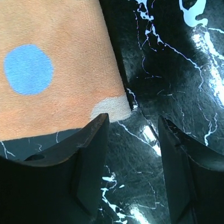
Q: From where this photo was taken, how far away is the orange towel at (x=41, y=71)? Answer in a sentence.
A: The camera is 17.6 cm from the orange towel at (x=41, y=71).
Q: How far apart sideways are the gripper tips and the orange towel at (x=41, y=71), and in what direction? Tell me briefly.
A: About 7.6 cm to the left.
